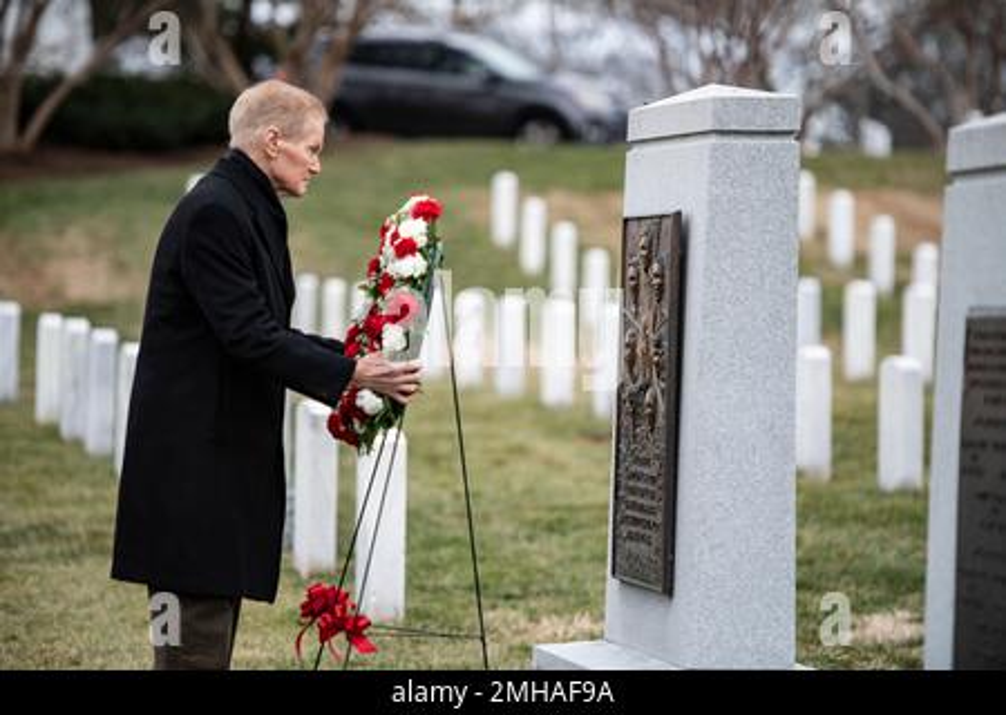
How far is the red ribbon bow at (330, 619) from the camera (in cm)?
649.2
